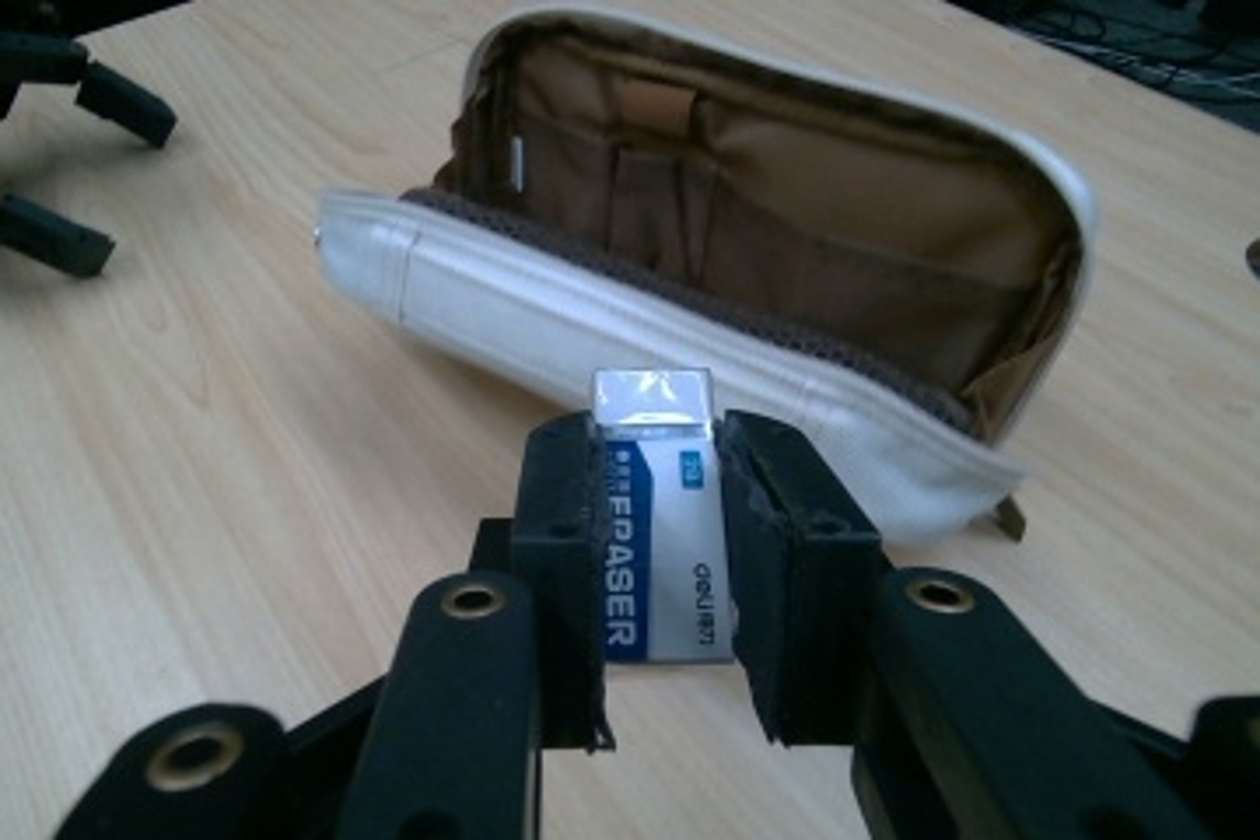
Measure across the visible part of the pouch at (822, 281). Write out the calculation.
True span ~ 21.3 cm
Edges: (452, 128), (1044, 373)
Span in pixels = sqrt((1044 - 452)**2 + (373 - 128)**2) = 641 px
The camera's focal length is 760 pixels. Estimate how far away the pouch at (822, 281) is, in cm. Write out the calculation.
Depth = focal length * true span / span in pixels = 760 * 21.3 / 641 = 25.3 cm
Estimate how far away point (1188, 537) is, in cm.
24.5
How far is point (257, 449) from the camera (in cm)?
27.0
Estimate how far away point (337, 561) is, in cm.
24.4
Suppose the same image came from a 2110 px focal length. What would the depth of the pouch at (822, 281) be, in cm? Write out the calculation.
Depth = focal length * true span / span in pixels = 2110 * 21.3 / 641 = 70.1 cm
